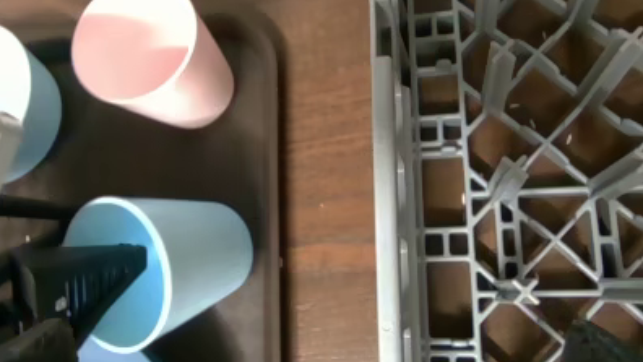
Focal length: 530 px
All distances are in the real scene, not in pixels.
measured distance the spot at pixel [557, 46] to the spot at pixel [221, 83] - 20.5 cm
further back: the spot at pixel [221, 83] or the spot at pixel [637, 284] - The spot at pixel [221, 83]
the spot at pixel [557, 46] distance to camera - 30.7 cm
